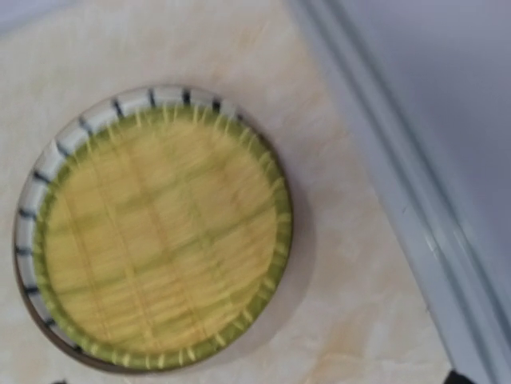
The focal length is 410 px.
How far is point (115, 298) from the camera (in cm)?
25.0
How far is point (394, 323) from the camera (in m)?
0.259
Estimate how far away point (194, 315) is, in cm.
23.9
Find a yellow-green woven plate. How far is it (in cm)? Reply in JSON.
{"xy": [160, 215], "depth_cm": 27.3}
